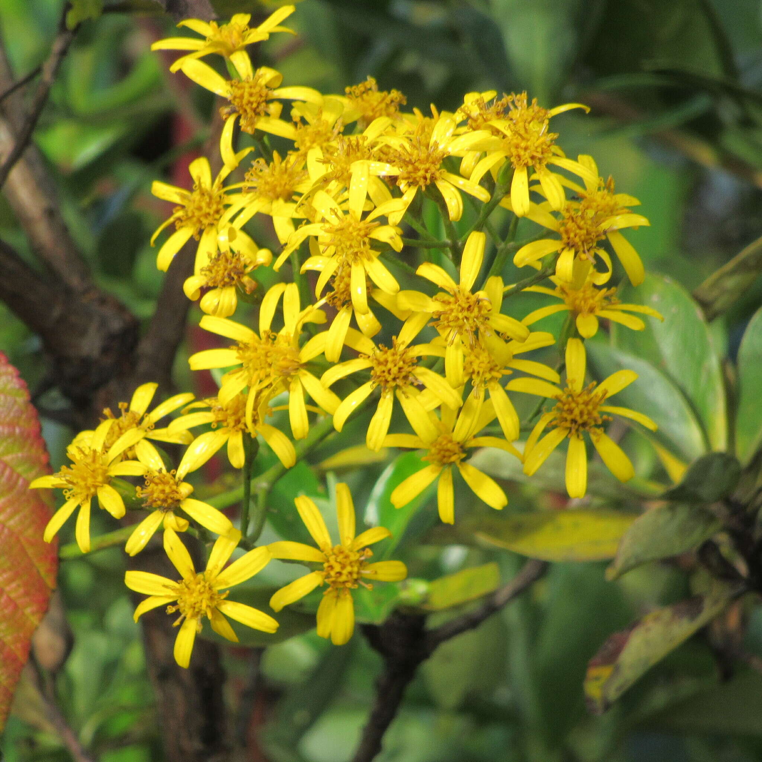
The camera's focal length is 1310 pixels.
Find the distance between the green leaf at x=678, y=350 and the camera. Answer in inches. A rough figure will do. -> ~9 inches
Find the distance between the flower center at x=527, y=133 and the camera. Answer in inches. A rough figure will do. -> ~7 inches
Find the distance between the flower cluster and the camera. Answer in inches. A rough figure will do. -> ~7 inches
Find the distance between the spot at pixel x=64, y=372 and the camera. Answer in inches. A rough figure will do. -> ~9 inches
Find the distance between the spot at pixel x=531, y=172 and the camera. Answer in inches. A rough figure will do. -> ~7 inches
